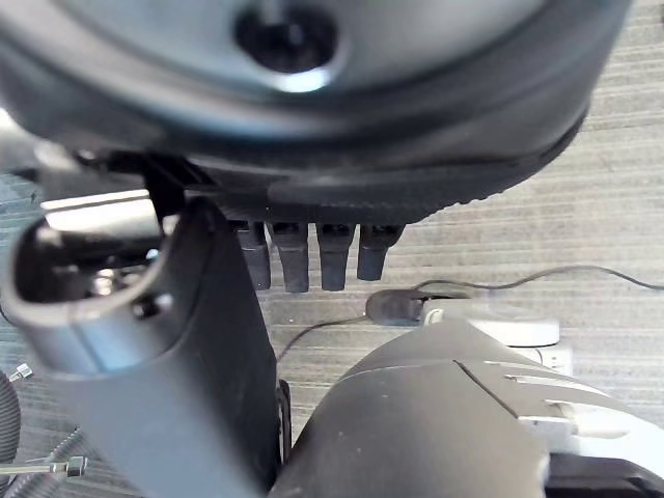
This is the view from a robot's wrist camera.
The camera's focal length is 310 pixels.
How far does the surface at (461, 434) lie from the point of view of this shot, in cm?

Around 7.6 cm.

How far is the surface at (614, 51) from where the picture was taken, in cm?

It's roughly 54.0 cm from the lens.

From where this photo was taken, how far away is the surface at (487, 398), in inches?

I'd estimate 3.6 in.

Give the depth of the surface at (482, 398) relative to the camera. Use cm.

The camera is 9.0 cm from the surface at (482, 398).

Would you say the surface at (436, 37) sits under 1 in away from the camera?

no

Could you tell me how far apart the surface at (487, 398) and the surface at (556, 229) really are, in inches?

About 22.5 in, straight-line.

